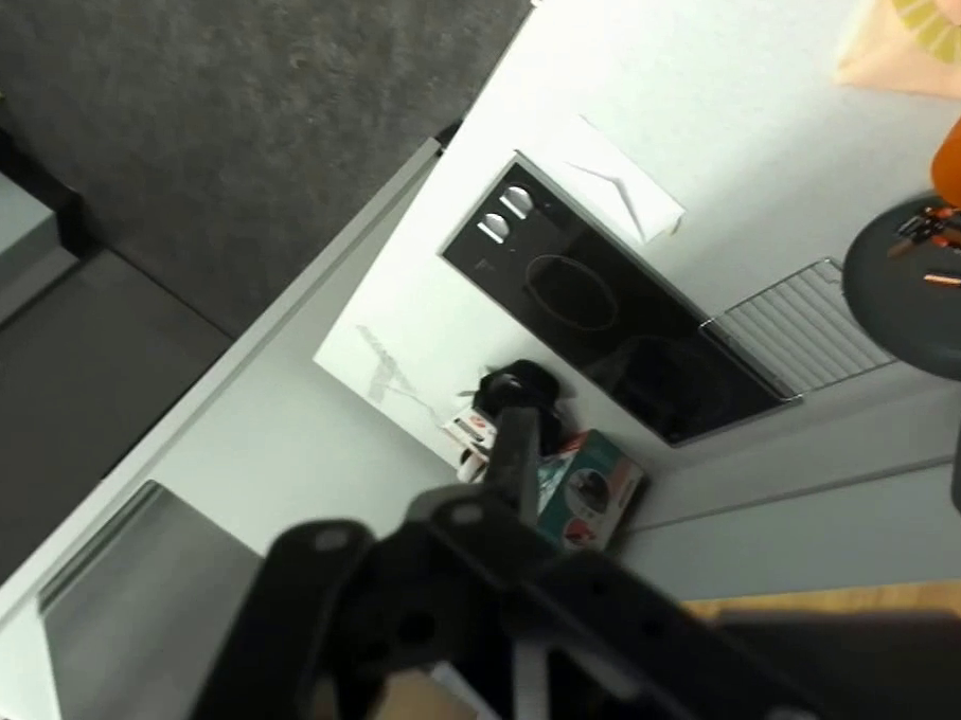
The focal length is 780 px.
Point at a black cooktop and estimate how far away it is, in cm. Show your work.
Location: (556, 271)
Opposite edges: (480, 204), (733, 424)
Size in the image = √((733 - 480)² + (424 - 204)²) = 335 px
Actual size ≈ 48.8 cm
Depth = focal length · actual size / size in the image = 780 · 48.8 / 335 = 113.6 cm
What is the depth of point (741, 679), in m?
0.07
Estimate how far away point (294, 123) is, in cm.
263.8
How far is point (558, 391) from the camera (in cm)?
133.1
